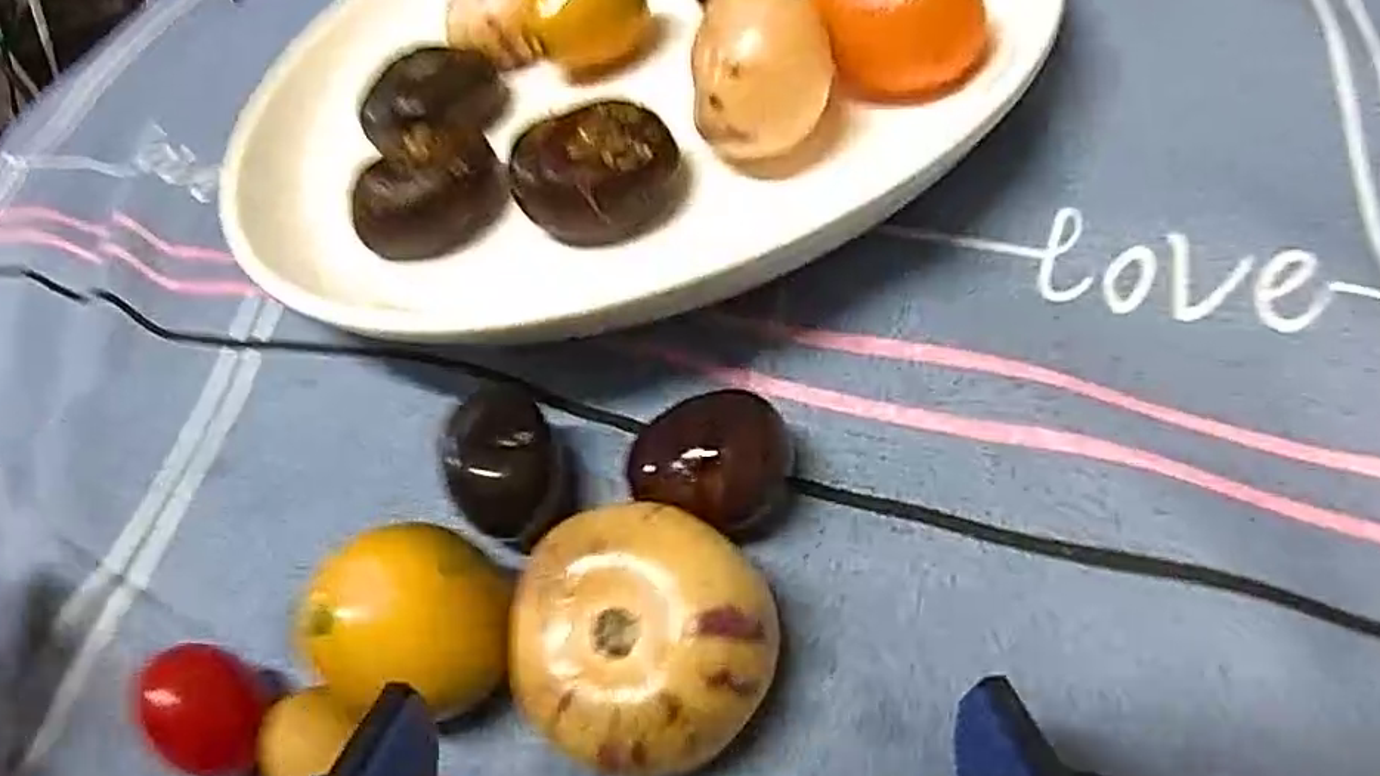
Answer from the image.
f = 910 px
**Question:** Pushing the plate at (1006, 84) from its left side in the image, would it travel toward the edge or the middle of the photo?
**Answer:** the edge

**Question:** The plate at (1006, 84) would end up on which side, right or left, if the picture were turned through 360°?
**Answer:** right

